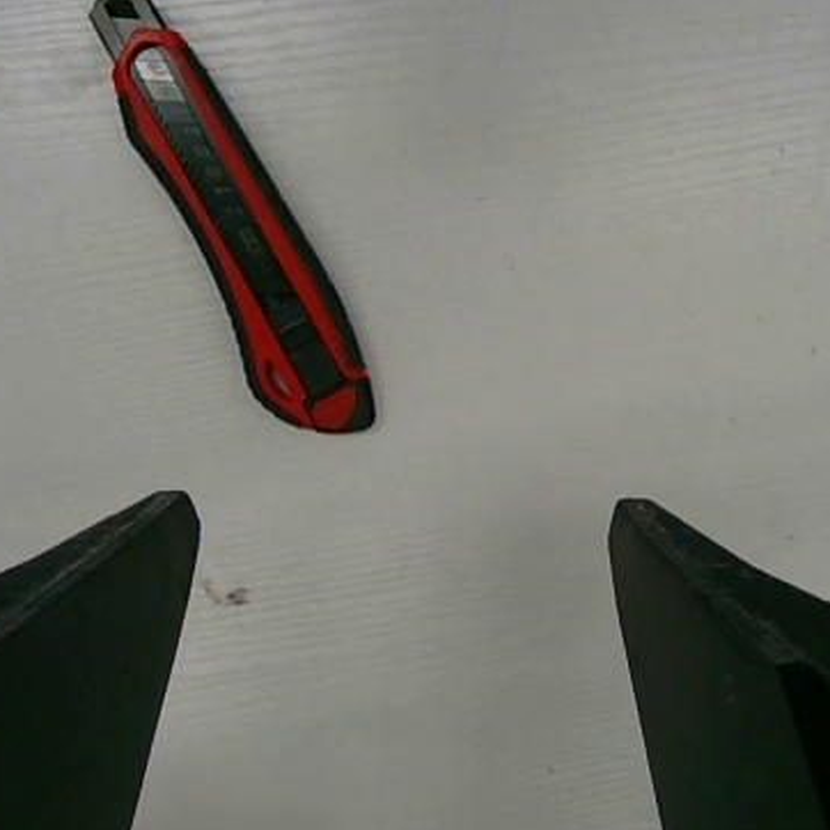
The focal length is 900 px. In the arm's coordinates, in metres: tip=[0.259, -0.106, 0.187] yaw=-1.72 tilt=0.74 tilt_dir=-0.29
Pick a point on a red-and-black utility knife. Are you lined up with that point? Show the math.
Red-and-black utility knife: pixel (294, 335)
Spot straight below the gripper: (361, 390)
Offset right in the image ≈ -0.022 m
Offset up in the image ≈ 0.019 m
Image right, in the arm's axes = (cos(yaw), sin(yaw)) = (cos(-1.72), sin(-1.72)) = (-0.149, -0.989)
Image up, in the arm's axes = (-sin(yaw), cos(yaw)) = (0.989, -0.149)
Move = offset right × image right + offset up × image up = -0.022 × (-0.149, -0.989) + 0.019 × (0.989, -0.149) = (0.022, 0.019) m
Target = tip + move = (0.259, -0.106) + (0.022, 0.019) = (0.281, -0.087) m
Distance to move = √(0.022² + 0.019²) = 0.029 m
Lined up (within 0.02 m)? 0.029 ≥ 0.02, so no
